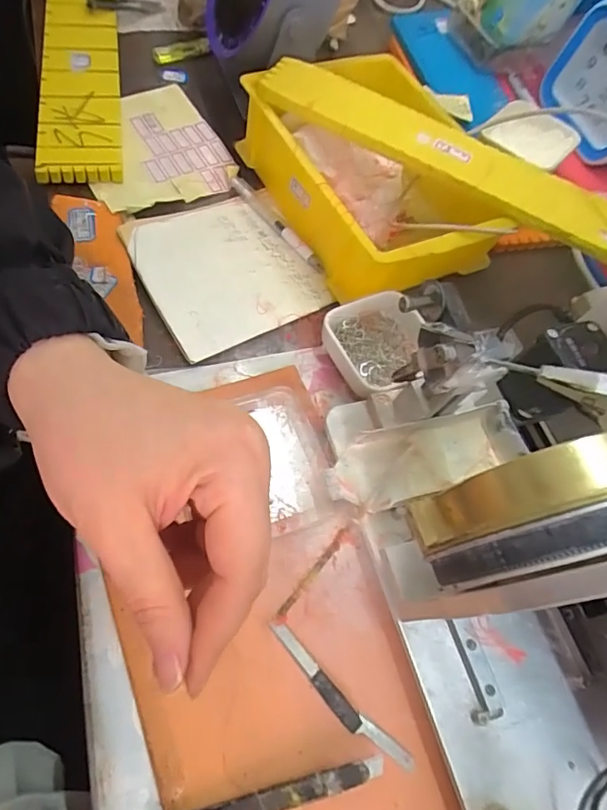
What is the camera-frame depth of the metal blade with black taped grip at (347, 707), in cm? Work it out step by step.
Edge pixels: (271, 627), (408, 770)
Real size parallel to the image plane ≈ 12.3 cm
Size in the image = sqrt((408 - 271)^2 + (770 - 627)^2) = 198 px
Focal length ≈ 500 px
Distance = focal length * real size / size in the image = 500 * 12.3 / 198 = 31.1 cm
